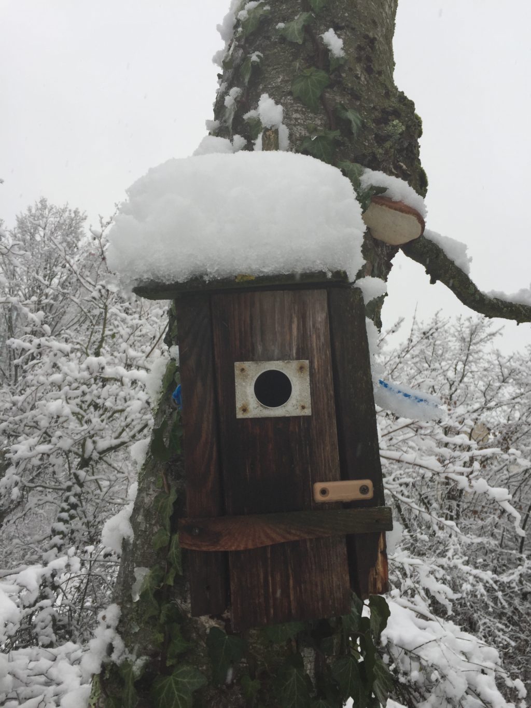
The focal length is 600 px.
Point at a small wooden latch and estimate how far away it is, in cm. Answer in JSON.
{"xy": [343, 490], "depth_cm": 50.8}
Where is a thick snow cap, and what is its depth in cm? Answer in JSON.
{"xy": [236, 219], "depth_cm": 52.6}
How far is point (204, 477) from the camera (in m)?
0.515
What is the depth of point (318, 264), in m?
0.514
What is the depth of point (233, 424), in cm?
52.2
